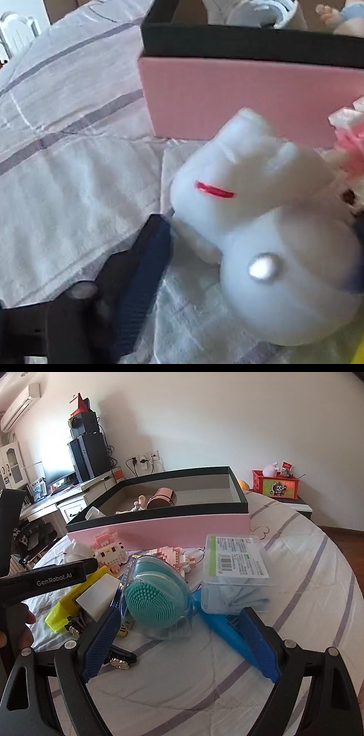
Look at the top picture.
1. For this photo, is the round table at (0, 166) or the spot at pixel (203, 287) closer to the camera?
spot at pixel (203, 287)
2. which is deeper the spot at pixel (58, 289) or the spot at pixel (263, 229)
spot at pixel (58, 289)
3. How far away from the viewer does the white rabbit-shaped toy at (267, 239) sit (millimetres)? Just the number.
91
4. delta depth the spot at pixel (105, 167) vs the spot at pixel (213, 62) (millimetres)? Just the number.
32
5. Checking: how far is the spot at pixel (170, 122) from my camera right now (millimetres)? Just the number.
150
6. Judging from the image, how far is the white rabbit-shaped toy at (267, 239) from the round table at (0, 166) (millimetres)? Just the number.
133
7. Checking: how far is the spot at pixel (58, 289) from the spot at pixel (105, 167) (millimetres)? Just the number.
57
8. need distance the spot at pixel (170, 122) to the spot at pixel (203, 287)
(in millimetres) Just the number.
71
